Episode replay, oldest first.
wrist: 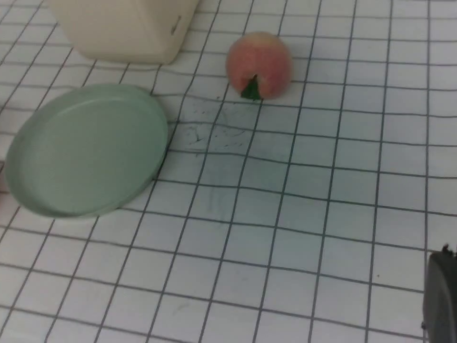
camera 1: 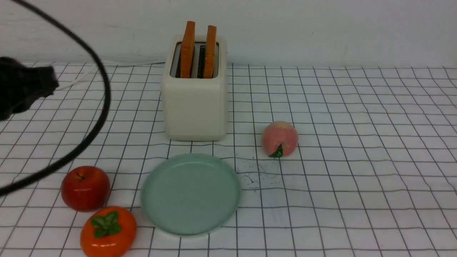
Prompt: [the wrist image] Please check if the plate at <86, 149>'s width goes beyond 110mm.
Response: yes

